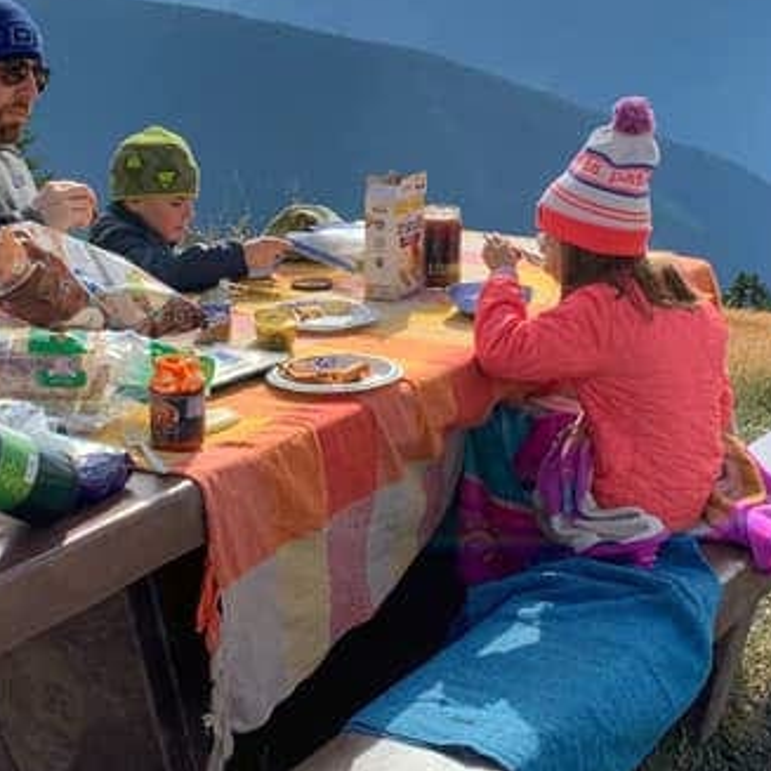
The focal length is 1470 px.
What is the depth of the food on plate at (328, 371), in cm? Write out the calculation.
Edges: (274, 369), (371, 369)
Actual size ≈ 19.1 cm
Size in pixels = 371 - 274 = 97 px
Depth = focal length · actual size / size in pixels = 1470 · 19.1 / 97 = 289.5 cm
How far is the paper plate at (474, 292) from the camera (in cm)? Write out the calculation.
Edges: (448, 297), (532, 292)
Actual size ≈ 21.3 cm
Size in pixels = √((532 - 448)² + (297 - 292)²) = 84 px
Depth = focal length · actual size / size in pixels = 1470 · 21.3 / 84 = 372.8 cm
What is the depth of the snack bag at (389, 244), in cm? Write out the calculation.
Edges: (396, 171), (390, 302)
Actual size ≈ 33.9 cm
Size in pixels = √((396 - 390)² + (302 - 171)²) = 131 px
Depth = focal length · actual size / size in pixels = 1470 · 33.9 / 131 = 380.4 cm
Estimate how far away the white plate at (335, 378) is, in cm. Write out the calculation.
Edges: (265, 375), (403, 375)
Actual size ≈ 27.1 cm
Size in pixels = 403 - 265 = 138 px
Depth = focal length · actual size / size in pixels = 1470 · 27.1 / 138 = 288.7 cm
